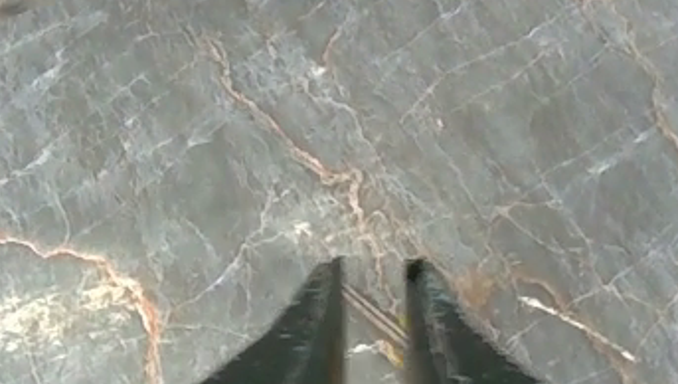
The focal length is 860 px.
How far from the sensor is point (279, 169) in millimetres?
243

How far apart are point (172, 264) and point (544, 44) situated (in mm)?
123

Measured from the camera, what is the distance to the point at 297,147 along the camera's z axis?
24.4 centimetres

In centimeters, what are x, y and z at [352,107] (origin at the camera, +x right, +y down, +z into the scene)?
(0.4, -2.4, 24.6)

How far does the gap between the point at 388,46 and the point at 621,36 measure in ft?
0.223

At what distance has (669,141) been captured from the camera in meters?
0.235

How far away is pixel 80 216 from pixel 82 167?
1.5 cm

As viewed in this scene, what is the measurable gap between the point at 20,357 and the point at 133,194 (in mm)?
53

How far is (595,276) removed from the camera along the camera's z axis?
22.6 cm

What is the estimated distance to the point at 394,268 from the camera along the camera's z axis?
23.2 cm

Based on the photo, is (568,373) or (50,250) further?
(50,250)

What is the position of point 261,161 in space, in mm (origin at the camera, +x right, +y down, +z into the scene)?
(-21, -9, 244)

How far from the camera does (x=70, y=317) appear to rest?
0.238 meters

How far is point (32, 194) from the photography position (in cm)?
24.9

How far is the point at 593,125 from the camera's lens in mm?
238

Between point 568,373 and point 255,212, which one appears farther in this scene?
point 255,212

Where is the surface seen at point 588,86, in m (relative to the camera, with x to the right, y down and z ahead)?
(0.072, -0.030, 0.242)

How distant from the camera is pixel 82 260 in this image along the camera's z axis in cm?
24.2

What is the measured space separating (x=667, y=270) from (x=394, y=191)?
77 mm
